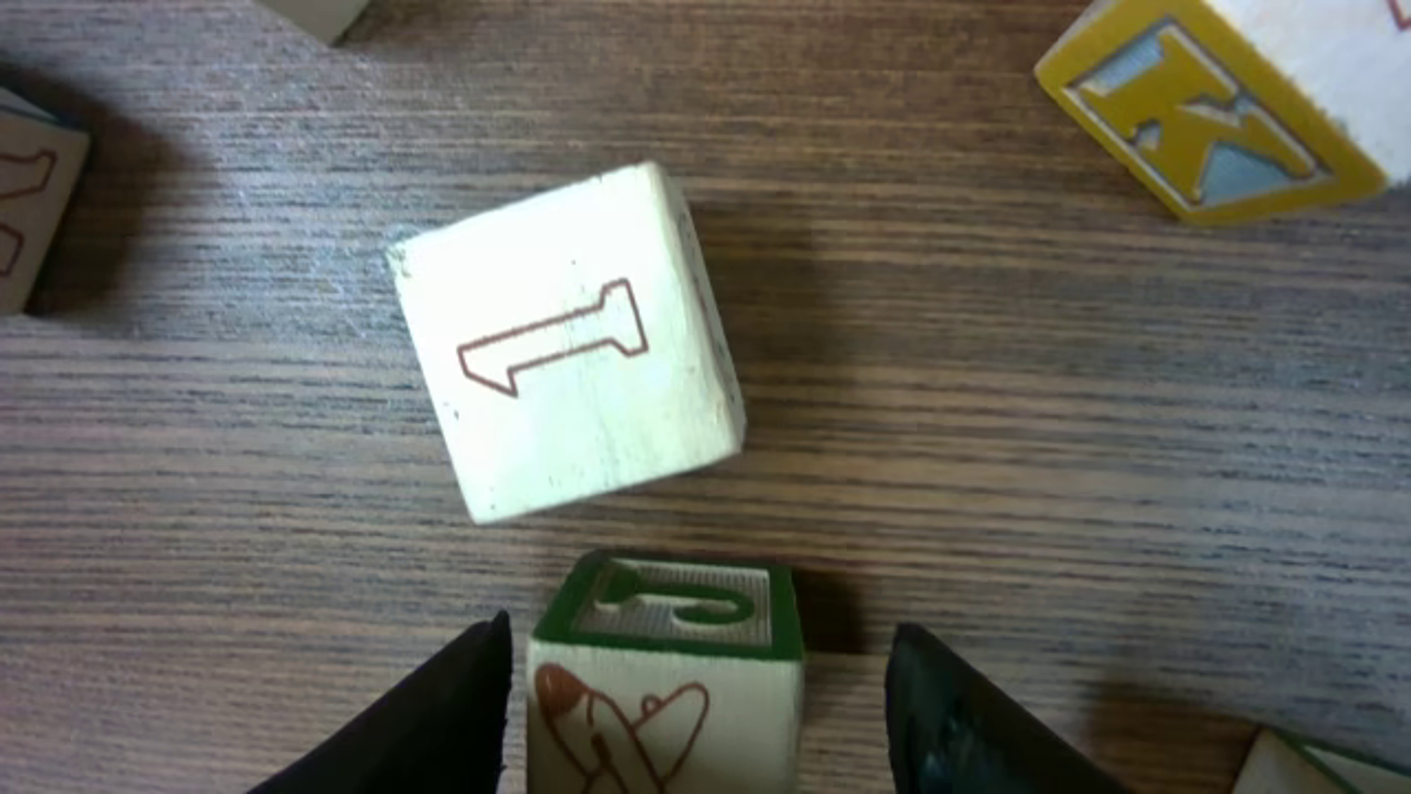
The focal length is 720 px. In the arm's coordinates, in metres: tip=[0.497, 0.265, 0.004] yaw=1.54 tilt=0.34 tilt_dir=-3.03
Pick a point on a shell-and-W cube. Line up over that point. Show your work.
Shell-and-W cube: at (669, 638)
Going straight down, the gripper lands at: (697, 657)
Gap right in the image ≈ -0.002 m
Gap up in the image ≈ 0.009 m
Image right, in the arm's axes = (cos(yaw), sin(yaw)) = (cos(1.54), sin(1.54)) = (0.031, 1.000)
Image up, in the arm's axes = (-sin(yaw), cos(yaw)) = (-1.000, 0.031)
Move = gap right × image right + gap up × image up = -0.002 × (0.031, 1.000) + 0.009 × (-1.000, 0.031) = (-0.009, -0.002) m
Target = tip + move = (0.497, 0.265) + (-0.009, -0.002) = (0.488, 0.263) m
Length of the move = √((-0.009)² + (-0.002)²) = 0.009 m
Lined up before the move (within 0.02 m)? 0.009 < 0.02, so yes
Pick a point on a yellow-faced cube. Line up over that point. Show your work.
Yellow-faced cube: at (1242, 95)
Going straight down, the gripper lands at: (697, 657)
Gap right in the image ≈ 0.053 m
Gap up in the image ≈ 0.067 m
Image right, in the arm's axes = (cos(yaw), sin(yaw)) = (cos(1.54), sin(1.54)) = (0.031, 1.000)
Image up, in the arm's axes = (-sin(yaw), cos(yaw)) = (-1.000, 0.031)
Move = gap right × image right + gap up × image up = 0.053 × (0.031, 1.000) + 0.067 × (-1.000, 0.031) = (-0.065, 0.055) m
Target = tip + move = (0.497, 0.265) + (-0.065, 0.055) = (0.432, 0.320) m
Length of the move = √((-0.065)² + 0.055²) = 0.085 m
Lined up before the move (within 0.02 m)? 0.085 ≥ 0.02, so no
